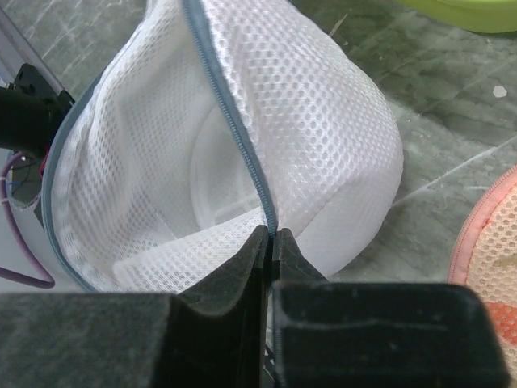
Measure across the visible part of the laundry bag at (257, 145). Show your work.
Real span ≈ 17.1 cm
Opposite edges: (52, 145), (401, 145)
Span in pixels = 401 − 52 = 349 px
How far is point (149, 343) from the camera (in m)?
0.031
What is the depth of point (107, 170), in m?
0.180
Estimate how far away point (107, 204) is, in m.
0.179
